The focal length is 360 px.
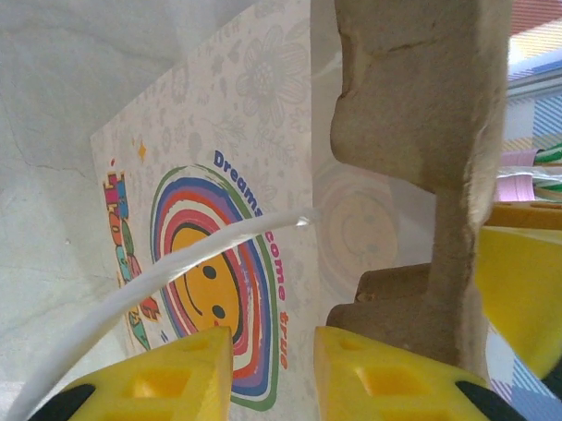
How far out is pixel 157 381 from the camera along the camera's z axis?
0.071m

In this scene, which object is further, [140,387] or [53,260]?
[53,260]

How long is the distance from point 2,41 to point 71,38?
0.050 metres

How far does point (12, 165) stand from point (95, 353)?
0.552 feet

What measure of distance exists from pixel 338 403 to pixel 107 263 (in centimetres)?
29.6

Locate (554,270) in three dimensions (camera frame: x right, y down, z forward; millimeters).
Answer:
(64, 14, 86)

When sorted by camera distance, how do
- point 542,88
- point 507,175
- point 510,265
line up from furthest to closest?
point 542,88 → point 507,175 → point 510,265

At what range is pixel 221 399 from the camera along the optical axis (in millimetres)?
76

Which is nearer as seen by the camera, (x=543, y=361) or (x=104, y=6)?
(x=543, y=361)

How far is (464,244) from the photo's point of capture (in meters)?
0.083

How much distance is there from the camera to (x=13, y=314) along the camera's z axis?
0.269m

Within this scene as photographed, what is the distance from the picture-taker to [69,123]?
0.295 metres

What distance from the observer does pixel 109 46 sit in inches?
12.45

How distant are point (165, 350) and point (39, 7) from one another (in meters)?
0.329

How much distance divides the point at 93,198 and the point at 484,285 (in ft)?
0.986

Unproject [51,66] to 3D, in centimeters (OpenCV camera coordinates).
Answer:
(-18.7, -11.8, 28.7)

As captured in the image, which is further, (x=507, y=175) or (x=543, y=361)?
(x=507, y=175)

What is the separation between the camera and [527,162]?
570 mm

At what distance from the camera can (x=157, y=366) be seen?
7.0cm

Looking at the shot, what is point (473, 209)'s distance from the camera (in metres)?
0.081

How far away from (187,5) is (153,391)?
1.279 ft

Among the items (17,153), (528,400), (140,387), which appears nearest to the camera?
(140,387)

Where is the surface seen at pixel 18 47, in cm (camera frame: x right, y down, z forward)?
(-20.5, -12.7, 27.3)
